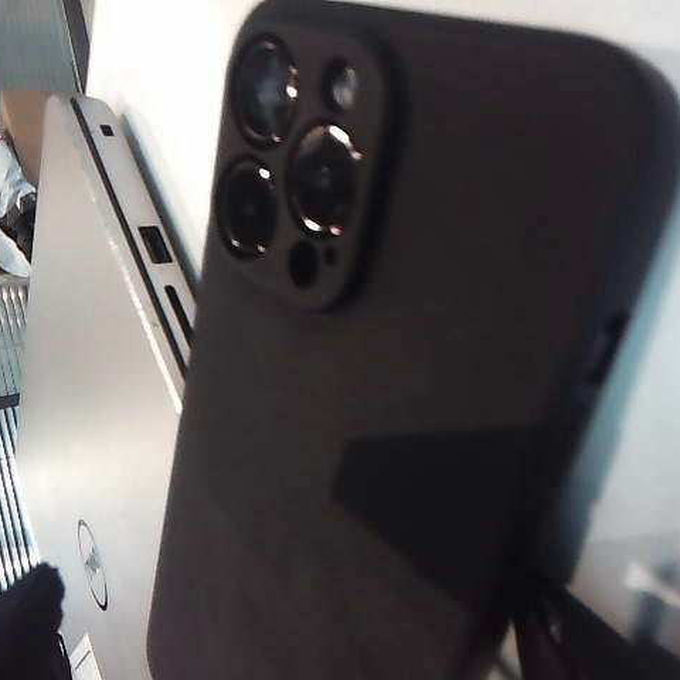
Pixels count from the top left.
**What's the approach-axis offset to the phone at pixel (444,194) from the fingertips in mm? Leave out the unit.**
21

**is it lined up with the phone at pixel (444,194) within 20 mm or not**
nope

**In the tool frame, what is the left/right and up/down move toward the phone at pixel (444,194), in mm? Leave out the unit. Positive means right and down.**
(21, -53)

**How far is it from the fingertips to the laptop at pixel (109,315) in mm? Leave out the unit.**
126

